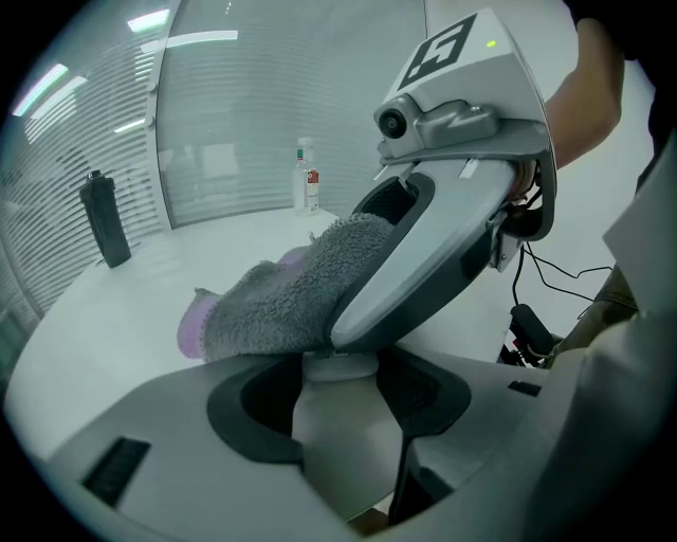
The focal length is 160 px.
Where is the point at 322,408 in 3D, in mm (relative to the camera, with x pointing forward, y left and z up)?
(80, 10, -84)

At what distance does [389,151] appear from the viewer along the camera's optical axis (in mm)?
109

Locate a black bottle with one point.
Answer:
[107,220]

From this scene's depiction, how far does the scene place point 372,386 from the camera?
92 mm

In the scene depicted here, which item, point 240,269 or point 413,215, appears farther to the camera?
point 240,269

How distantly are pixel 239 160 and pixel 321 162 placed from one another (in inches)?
10.76

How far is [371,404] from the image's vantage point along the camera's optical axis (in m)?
0.082

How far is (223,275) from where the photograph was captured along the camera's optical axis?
0.178m

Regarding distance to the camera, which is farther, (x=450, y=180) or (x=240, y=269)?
(x=240, y=269)

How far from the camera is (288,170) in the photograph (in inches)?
18.47

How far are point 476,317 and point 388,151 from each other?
19.0 centimetres

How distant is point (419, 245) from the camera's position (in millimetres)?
61

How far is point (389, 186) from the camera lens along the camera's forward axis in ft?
0.342

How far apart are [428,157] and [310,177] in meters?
0.356

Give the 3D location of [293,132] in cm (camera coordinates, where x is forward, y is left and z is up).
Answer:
(40.7, 14.6, 44.2)

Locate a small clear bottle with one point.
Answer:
(308, 179)

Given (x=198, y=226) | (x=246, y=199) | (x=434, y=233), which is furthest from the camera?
(x=246, y=199)

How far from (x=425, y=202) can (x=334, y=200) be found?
0.604 metres

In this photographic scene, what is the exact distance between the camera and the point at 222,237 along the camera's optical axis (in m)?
0.285
